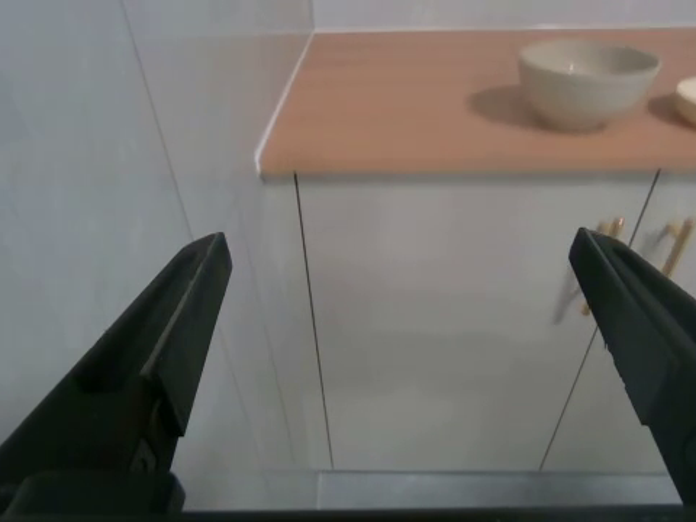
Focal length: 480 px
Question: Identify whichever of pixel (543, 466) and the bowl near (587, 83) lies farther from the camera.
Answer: The more distant is pixel (543, 466).

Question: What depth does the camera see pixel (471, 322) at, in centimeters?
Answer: 62.8 centimeters, roughly.

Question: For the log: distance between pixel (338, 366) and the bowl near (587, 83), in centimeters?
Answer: That's roughly 47.5 centimeters.

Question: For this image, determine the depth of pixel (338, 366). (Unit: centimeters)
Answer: About 69.0 centimeters from the camera.

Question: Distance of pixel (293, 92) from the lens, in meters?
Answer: Roughly 0.612 meters from the viewpoint.

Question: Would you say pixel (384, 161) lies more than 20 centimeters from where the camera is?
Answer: yes

